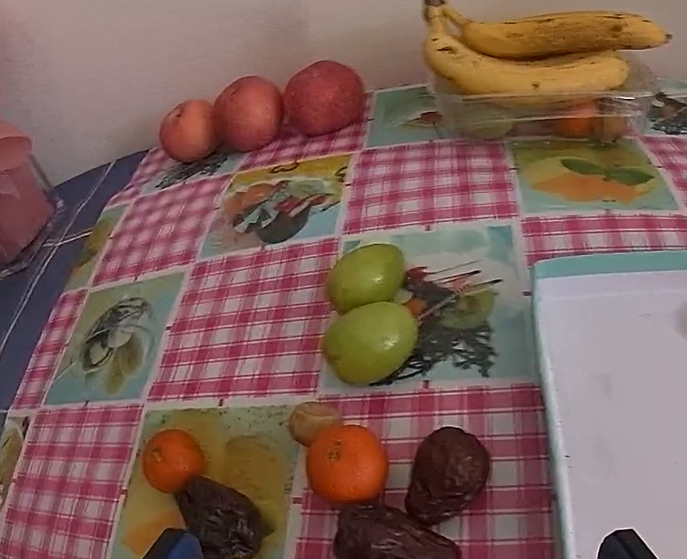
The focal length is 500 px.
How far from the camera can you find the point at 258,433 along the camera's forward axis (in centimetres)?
26.2

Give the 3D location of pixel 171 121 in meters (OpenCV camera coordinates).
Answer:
(-0.186, -0.179, 0.498)

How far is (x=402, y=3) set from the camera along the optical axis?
0.452m

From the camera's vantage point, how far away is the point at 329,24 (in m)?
0.481

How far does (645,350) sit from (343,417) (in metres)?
0.168

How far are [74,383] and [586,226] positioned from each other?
1.272ft

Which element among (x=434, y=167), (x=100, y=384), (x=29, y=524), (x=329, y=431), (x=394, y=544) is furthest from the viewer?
(x=434, y=167)

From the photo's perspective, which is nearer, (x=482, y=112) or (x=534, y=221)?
(x=534, y=221)

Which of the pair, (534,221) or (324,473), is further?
(534,221)

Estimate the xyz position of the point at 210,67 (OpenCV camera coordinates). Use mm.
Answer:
(-156, -253, 529)

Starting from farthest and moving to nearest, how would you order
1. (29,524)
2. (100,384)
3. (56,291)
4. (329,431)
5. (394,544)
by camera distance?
(56,291)
(100,384)
(29,524)
(329,431)
(394,544)

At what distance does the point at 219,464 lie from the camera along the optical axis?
0.255m

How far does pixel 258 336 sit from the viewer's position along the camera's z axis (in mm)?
312

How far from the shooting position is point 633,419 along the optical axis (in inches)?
7.96

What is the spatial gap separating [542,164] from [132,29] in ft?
1.566

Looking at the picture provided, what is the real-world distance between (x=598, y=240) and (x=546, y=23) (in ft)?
0.651

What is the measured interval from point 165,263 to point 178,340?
93 millimetres

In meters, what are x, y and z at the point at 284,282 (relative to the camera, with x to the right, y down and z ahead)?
(-0.041, 0.002, 0.340)

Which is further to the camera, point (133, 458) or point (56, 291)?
point (56, 291)

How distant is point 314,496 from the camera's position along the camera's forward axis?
22.7cm

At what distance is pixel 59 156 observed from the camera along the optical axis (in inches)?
24.70

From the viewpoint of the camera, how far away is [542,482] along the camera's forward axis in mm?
199

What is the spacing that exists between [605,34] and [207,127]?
1.277 feet
